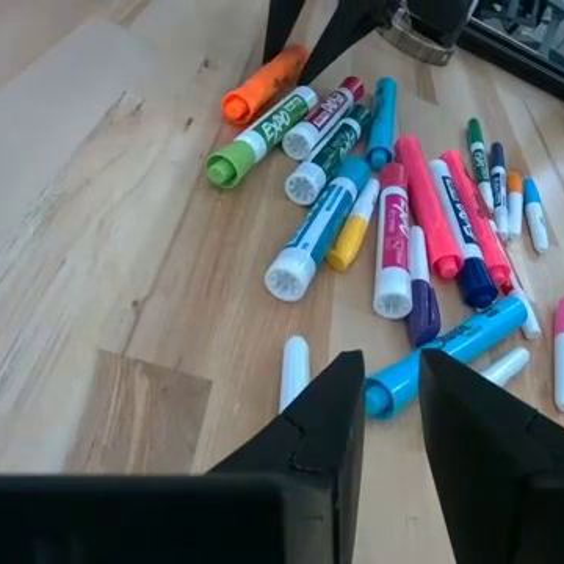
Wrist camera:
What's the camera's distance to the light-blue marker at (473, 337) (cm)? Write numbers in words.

Twenty-four centimetres.

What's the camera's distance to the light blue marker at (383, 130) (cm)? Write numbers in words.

Thirty-four centimetres.

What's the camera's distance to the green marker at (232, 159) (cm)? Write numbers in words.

Twenty-five centimetres.

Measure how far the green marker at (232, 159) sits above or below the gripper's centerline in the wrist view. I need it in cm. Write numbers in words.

Up three centimetres.

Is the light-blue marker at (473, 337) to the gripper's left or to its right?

Right.

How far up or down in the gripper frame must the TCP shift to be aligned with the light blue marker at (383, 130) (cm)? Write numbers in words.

Up four centimetres.

